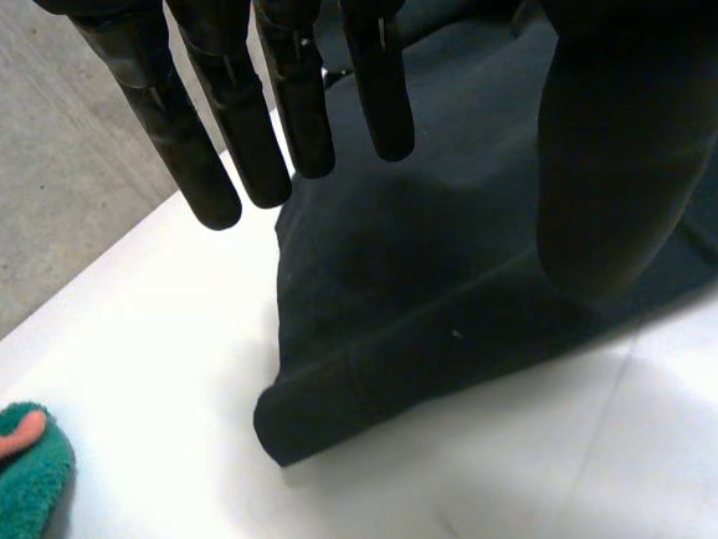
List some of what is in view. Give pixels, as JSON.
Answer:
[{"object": "hem", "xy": [334, 390]}]

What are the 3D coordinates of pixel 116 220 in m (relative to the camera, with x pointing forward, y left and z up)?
(0.547, 0.270, 0.055)

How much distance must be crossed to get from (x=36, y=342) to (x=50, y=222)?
146 mm

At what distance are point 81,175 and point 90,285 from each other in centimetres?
13.2

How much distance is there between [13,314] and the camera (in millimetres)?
492

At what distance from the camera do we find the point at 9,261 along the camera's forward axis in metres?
0.487

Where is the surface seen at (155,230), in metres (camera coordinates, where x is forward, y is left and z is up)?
(0.488, 0.201, 0.039)

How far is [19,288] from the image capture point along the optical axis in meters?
0.494

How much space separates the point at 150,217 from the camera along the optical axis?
0.543 m

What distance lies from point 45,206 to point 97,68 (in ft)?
0.517

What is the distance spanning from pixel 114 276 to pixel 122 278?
0.079 ft

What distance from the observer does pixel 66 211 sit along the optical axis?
515 mm

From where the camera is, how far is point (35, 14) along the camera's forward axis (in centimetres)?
48.5

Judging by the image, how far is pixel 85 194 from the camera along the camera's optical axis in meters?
0.526

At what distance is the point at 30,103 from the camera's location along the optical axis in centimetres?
48.8
